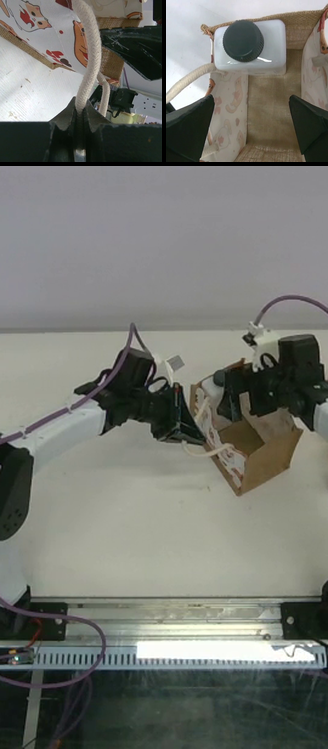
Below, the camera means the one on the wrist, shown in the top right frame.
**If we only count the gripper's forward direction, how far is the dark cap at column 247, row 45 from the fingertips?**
0.5 in

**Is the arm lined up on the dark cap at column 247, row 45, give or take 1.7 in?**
no

